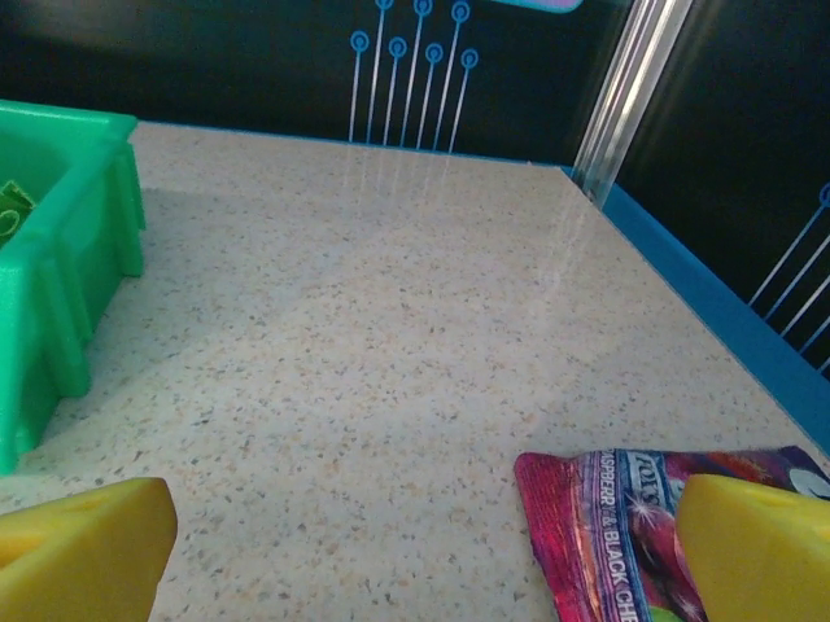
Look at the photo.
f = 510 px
the green bin at [52, 259] lateral offset from the jaws:
left: 129 millimeters
the pink-purple snack packet at [610, 531] side relative to gripper (left/right):
right
camera-to-green bin at [52, 259] distance:
175 millimeters
forward gap from the gripper tips along the gripper's pointing direction to the pink-purple snack packet at [610, 531]:
57 millimeters
